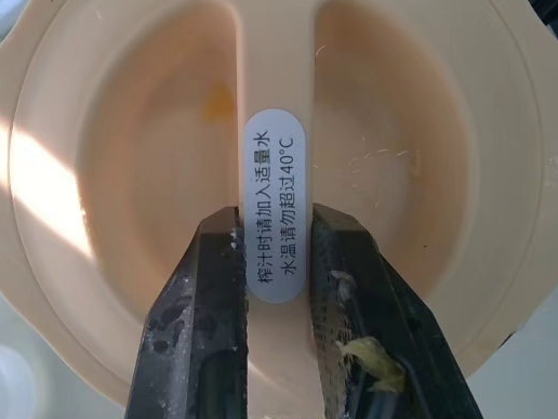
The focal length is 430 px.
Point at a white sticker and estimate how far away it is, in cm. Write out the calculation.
Position in the image: (273, 162)
Endpoints: (273, 109), (276, 302)
Apparent size = √((276 - 273)² + (302 - 109)²) = 193 px
Real size ≈ 4.0 cm
Distance from the camera = focal length · real size / apparent size = 430 · 4.0 / 193 = 8.9 cm
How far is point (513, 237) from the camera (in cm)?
9.8
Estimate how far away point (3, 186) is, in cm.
10.4
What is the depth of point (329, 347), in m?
0.073
